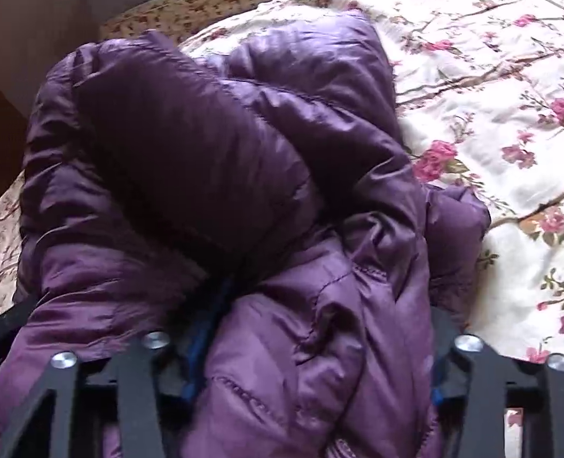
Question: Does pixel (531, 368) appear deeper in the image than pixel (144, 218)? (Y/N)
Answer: N

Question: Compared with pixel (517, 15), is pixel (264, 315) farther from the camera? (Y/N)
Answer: N

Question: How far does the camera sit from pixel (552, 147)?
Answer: about 13 cm

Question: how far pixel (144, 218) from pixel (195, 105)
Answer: about 5 cm

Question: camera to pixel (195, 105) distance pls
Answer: about 9 cm

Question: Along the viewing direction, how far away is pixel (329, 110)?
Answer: about 11 cm

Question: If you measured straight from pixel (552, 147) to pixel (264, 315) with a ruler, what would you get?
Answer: about 17 cm

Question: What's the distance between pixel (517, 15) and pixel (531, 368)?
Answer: about 29 cm

